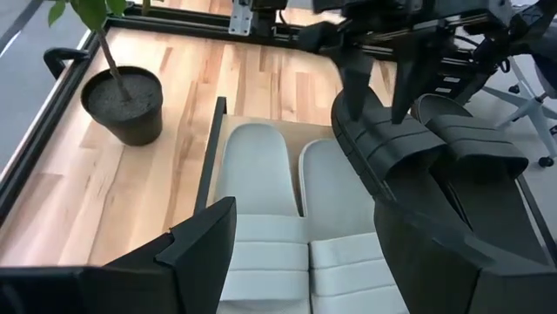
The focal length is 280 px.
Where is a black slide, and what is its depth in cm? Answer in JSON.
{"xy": [482, 162], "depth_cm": 36.7}
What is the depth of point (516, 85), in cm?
188.3
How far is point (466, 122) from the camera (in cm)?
38.5
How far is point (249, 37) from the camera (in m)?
0.701
